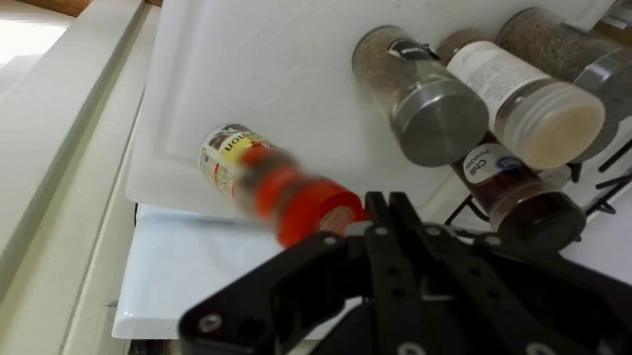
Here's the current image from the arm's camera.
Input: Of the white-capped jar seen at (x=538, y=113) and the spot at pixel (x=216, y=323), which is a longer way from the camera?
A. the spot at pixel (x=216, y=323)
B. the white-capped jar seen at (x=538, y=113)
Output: B
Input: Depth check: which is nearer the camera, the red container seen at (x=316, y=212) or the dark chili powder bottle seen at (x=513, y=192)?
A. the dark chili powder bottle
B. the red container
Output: B
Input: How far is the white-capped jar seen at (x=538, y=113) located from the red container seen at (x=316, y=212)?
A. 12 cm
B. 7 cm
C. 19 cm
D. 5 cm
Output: A
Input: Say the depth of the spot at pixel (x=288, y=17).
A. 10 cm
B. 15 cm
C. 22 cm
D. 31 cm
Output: C
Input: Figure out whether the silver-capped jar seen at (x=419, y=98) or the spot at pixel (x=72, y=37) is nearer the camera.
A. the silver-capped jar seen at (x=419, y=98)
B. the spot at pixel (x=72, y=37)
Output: A
